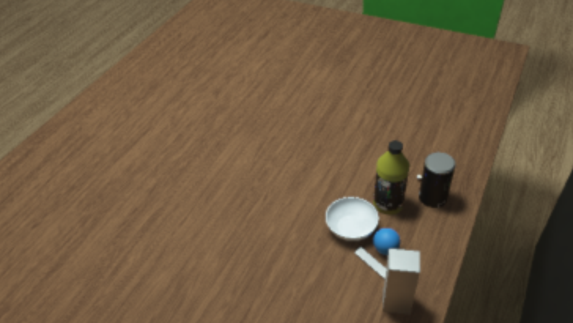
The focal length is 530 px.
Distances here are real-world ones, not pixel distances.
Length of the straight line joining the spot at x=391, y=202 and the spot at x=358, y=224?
89 millimeters
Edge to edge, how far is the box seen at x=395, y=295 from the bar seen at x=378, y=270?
25 millimeters
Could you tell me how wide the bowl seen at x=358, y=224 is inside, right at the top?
112 millimeters
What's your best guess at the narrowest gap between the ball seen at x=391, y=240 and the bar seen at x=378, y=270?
17 millimeters
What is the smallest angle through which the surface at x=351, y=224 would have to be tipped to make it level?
1 deg
